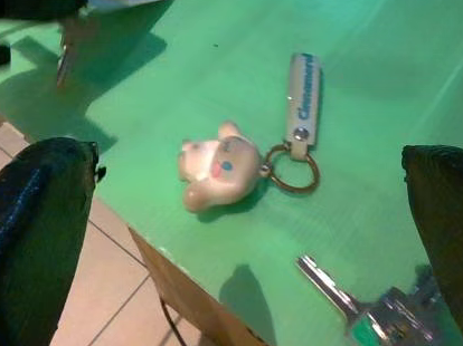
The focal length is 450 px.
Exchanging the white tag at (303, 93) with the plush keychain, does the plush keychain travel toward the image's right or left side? Right
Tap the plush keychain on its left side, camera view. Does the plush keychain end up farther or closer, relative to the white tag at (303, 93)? Closer
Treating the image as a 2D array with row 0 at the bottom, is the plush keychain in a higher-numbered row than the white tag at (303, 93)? No
